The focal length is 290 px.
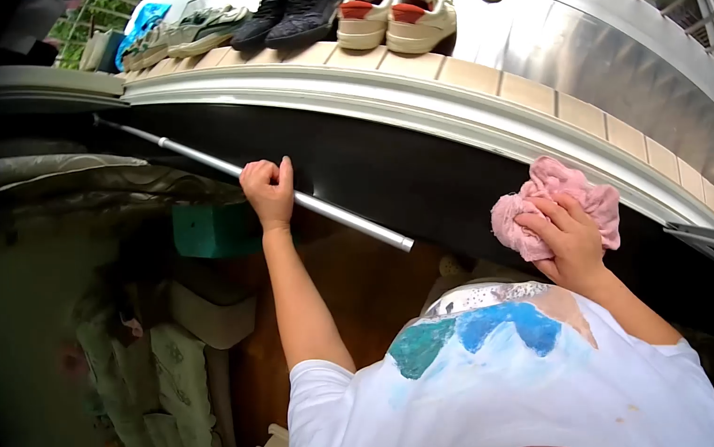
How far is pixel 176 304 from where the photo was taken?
1.32 meters

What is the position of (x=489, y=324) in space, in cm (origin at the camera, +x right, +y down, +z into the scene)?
(12.7, 9.8, 24.9)

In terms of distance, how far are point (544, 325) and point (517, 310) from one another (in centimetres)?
4.0

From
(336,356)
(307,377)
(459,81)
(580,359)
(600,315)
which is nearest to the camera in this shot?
(580,359)

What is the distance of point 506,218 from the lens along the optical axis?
1.051 ft

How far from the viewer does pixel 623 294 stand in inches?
9.41

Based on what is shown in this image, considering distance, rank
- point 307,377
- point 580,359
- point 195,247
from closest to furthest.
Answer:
1. point 580,359
2. point 307,377
3. point 195,247

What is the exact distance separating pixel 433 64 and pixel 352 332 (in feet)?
4.00

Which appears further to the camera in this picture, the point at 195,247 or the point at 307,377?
the point at 195,247

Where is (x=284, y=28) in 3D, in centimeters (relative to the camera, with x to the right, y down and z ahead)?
(-15.8, -39.1, 47.3)

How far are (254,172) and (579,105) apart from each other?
0.56 m

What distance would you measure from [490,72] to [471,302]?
38.9cm

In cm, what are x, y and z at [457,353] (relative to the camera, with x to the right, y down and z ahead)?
(9.0, 11.8, 23.4)

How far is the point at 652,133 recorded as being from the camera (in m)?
0.89

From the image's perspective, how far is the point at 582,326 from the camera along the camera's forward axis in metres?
0.20

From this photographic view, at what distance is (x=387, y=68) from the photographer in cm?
45.3

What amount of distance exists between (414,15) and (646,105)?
1371 mm

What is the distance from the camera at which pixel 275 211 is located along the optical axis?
40.7 cm

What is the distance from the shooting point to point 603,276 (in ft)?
0.85

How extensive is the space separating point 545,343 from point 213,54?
0.87 meters

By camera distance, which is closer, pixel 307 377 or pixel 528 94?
pixel 307 377

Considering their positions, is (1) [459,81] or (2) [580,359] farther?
(1) [459,81]

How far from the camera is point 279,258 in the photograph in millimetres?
407
